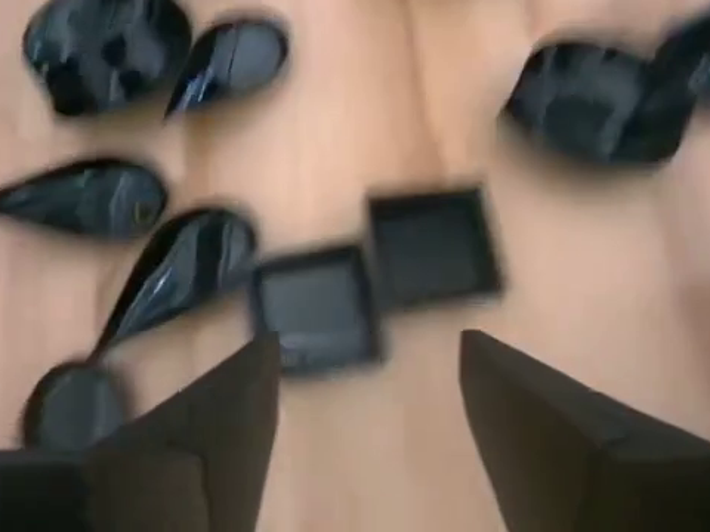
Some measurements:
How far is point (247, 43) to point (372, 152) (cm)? 9.4
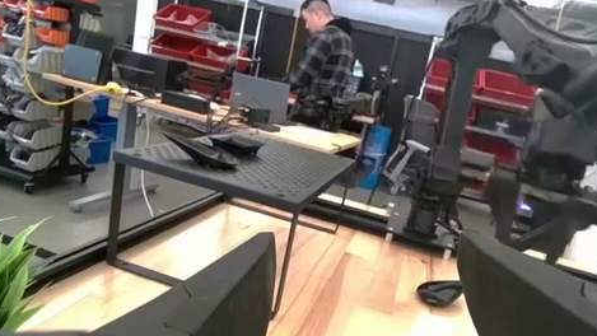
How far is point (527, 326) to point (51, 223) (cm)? 274.7
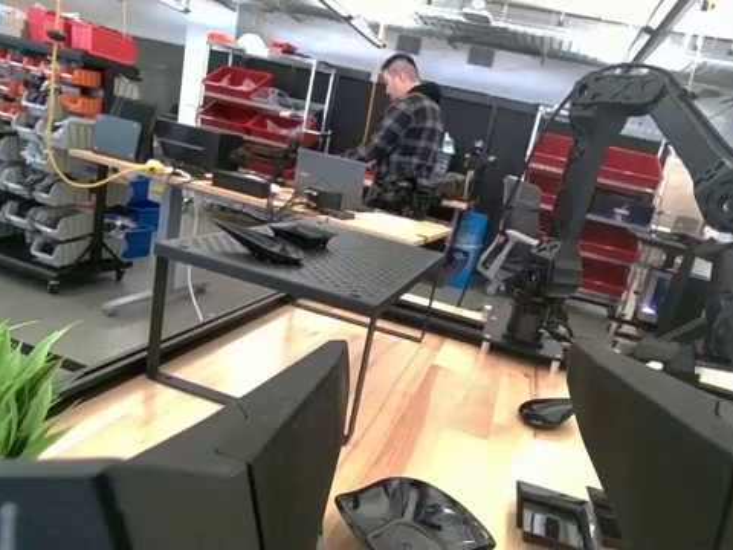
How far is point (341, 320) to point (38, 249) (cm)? 279.1
